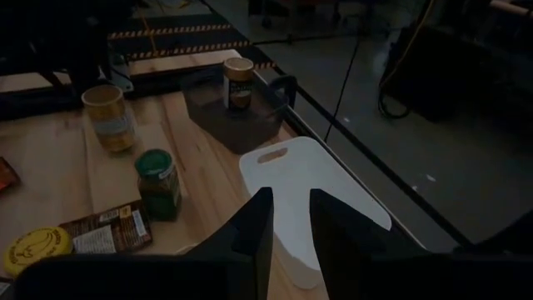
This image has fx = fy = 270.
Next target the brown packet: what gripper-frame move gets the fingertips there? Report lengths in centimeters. left 23.0, down 17.4, forward 20.0
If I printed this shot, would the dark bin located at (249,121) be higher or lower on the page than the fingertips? higher
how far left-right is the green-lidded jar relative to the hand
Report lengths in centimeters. left 14.7
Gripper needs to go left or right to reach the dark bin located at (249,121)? left
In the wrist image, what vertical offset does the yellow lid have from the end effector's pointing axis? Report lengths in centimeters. down 11.4
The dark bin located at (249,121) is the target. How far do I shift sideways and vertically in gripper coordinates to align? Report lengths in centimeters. left 4.4, down 6.0
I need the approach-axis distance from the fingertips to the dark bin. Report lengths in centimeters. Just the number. 35.7
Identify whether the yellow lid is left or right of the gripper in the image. left
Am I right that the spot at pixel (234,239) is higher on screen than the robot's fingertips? no
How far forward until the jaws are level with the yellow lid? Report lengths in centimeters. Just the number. 10.1
